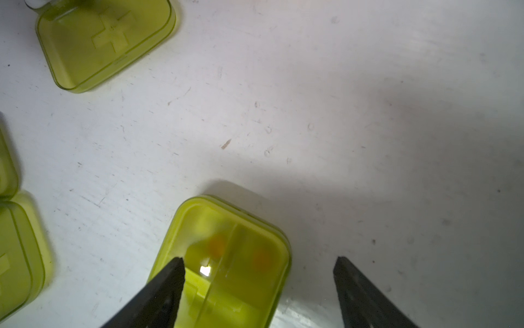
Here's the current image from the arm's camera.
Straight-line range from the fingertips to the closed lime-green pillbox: 0.019 m.
